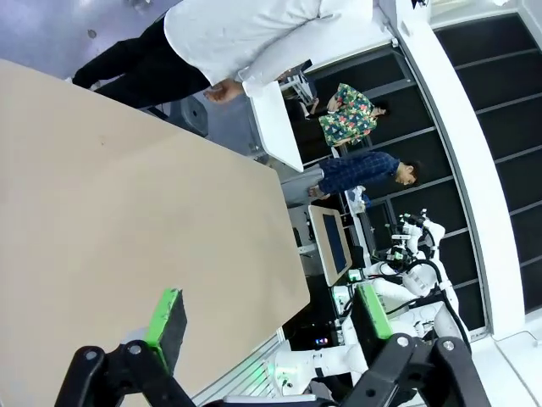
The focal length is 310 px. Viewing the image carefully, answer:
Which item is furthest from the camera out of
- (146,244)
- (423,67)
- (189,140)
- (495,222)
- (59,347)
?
(423,67)

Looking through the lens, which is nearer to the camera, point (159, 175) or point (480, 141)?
point (159, 175)

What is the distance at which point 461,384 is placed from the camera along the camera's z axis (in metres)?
0.07

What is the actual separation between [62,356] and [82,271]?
0.13 m

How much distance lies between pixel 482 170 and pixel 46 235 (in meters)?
4.17

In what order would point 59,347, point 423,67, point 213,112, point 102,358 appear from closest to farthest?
point 102,358, point 59,347, point 213,112, point 423,67

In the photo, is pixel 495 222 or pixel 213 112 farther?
pixel 495 222

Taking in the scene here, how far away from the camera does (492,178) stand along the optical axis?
3.16 m

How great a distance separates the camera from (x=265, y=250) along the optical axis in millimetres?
1003

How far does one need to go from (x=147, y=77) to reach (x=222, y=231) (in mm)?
605

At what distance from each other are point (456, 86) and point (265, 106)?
3247 millimetres

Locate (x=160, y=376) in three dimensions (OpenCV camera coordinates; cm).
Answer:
(-3.5, 5.4, 8.3)

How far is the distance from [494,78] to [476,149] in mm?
1088

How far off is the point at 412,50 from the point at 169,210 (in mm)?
4195

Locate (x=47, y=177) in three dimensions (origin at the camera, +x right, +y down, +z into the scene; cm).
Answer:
(-32.8, -4.5, 36.9)

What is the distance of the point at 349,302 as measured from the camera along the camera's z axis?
6.867 feet

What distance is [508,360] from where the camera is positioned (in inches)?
91.69

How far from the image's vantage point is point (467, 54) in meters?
3.20

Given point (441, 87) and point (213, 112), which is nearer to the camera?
point (213, 112)

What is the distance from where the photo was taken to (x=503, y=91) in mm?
3036

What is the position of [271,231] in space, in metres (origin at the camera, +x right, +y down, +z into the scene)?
(0.005, 0.084, 1.097)

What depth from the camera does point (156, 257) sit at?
0.55 m

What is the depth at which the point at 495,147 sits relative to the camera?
3.15 meters
